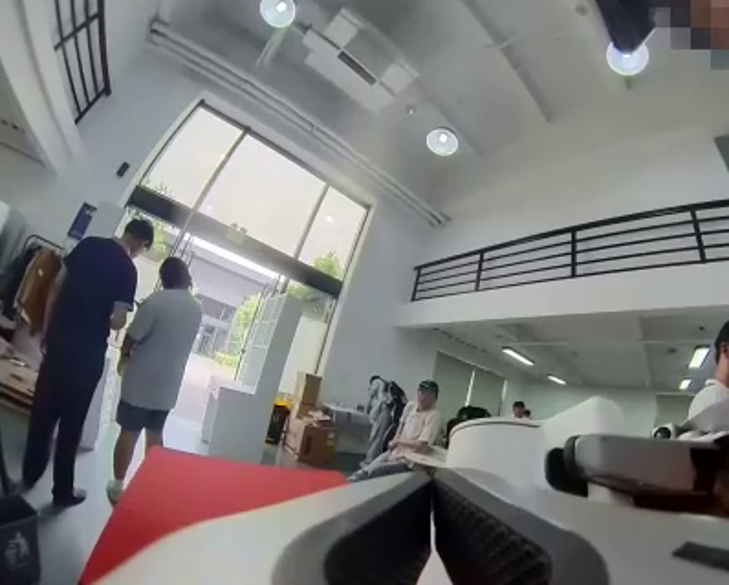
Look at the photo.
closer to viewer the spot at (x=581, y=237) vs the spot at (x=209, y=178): spot at (x=581, y=237)
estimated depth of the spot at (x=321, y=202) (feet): 14.2
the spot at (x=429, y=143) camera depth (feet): 12.2
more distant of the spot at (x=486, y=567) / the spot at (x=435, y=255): spot at (x=435, y=255)
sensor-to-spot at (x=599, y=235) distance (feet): 7.8
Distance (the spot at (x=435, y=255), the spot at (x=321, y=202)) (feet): 6.7
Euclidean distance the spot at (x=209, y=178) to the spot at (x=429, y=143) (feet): 9.8
